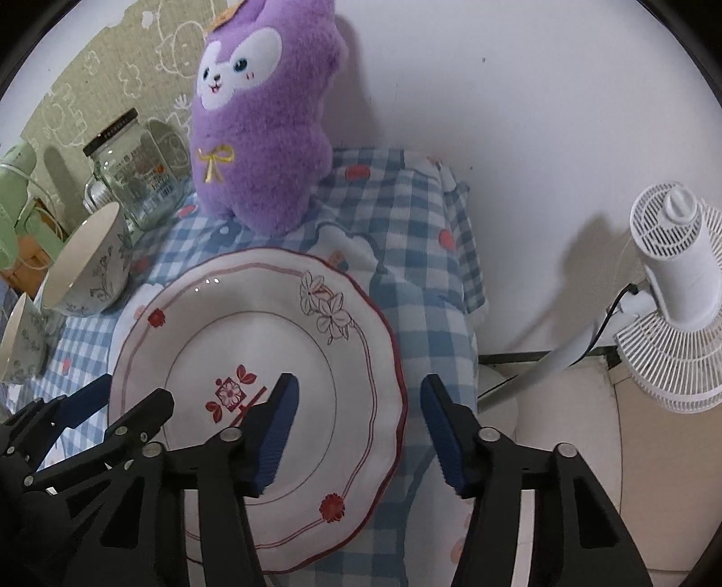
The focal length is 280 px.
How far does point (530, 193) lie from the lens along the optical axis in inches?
11.30

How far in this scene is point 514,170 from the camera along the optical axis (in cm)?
26.4

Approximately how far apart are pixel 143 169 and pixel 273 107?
0.587ft

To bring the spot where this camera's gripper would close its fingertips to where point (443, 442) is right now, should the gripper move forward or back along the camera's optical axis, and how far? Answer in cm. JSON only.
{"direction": "back", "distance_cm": 4.3}

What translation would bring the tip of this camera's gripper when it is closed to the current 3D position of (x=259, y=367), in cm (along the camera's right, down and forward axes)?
(-5.7, -0.4, 1.8)

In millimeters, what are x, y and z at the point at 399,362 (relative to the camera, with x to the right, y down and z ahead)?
(17, 22, 117)

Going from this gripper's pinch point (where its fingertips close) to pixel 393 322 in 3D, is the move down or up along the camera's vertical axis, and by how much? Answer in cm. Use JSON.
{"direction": "up", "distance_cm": 3.0}

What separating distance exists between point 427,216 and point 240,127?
0.150 m

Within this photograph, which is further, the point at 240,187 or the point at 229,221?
the point at 229,221

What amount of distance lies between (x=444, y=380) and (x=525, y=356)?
2.660 ft

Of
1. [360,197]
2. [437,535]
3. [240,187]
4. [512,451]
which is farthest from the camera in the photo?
[360,197]

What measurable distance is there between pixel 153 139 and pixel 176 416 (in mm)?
275

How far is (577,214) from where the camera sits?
29.7 centimetres

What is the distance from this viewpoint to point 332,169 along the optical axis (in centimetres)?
24.1

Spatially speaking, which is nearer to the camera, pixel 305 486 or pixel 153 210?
pixel 305 486

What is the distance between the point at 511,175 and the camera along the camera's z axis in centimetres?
27.1

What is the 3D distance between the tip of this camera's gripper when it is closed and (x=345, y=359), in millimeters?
15

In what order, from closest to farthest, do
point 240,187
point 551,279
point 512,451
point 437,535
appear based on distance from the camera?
point 512,451
point 437,535
point 240,187
point 551,279

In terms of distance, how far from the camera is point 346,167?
0.241 m

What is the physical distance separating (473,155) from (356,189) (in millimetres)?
151

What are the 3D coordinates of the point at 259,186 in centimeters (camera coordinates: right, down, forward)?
(-6.9, -8.6, 17.1)

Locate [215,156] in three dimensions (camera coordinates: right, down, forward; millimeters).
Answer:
(-103, -109, 157)

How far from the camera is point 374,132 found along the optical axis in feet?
0.813

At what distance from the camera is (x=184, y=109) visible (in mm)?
204

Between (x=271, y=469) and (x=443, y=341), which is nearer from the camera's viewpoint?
(x=271, y=469)

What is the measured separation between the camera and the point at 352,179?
235 mm

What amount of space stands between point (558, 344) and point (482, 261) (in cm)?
52.2
